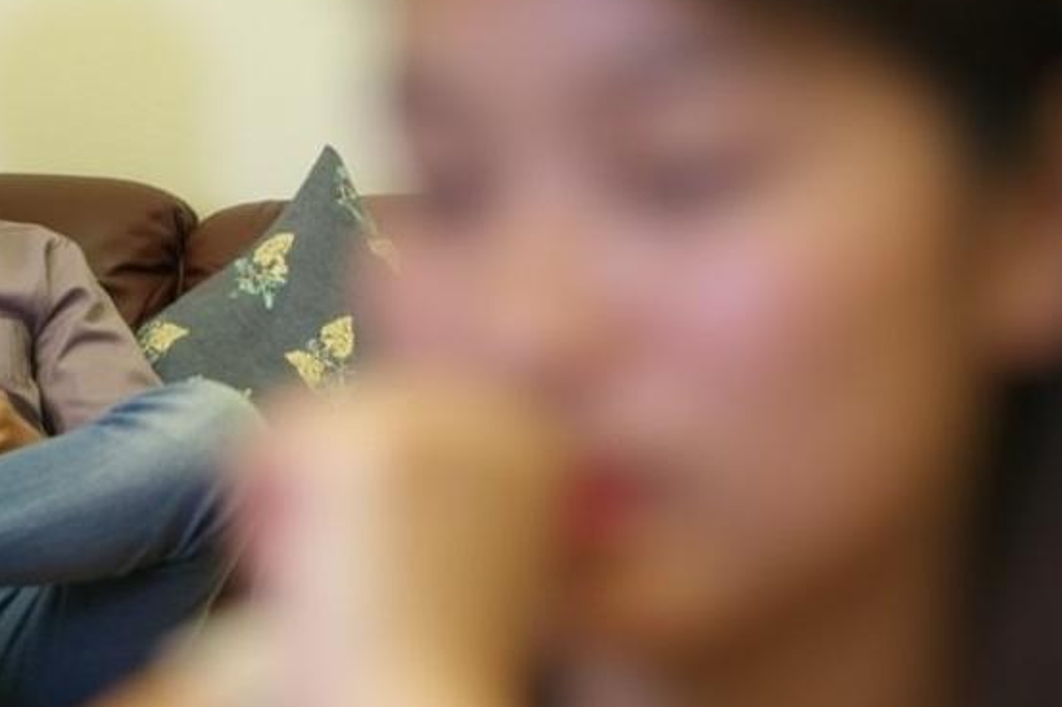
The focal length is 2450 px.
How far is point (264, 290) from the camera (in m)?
2.834
